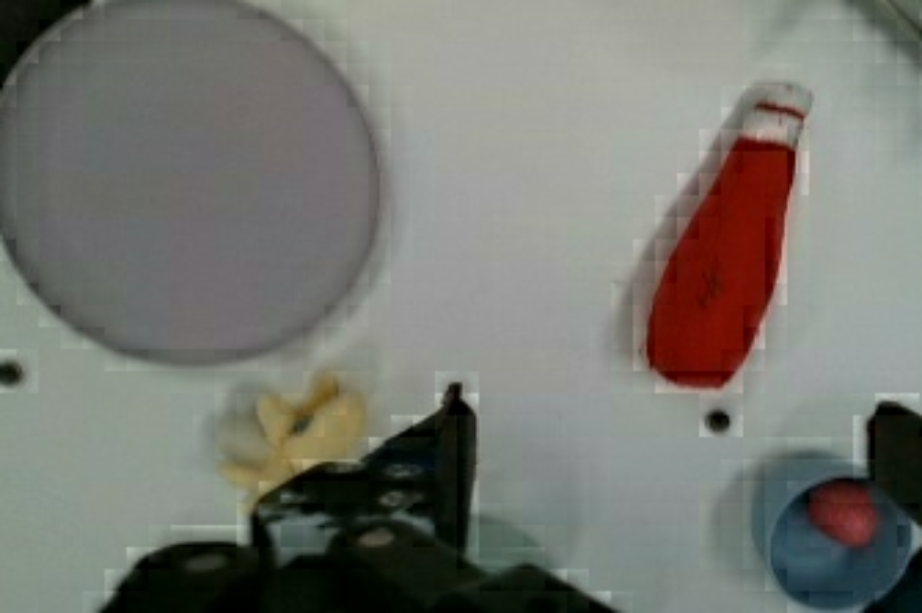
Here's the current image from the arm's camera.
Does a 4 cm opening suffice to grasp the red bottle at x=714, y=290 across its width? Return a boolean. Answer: False
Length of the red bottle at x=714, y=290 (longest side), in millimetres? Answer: 201 mm.
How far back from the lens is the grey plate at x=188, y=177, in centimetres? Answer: 52.8 cm.
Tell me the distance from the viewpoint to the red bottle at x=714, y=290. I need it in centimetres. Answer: 52.0 cm.
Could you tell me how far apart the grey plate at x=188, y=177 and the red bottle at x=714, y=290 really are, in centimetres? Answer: 33.2 cm.
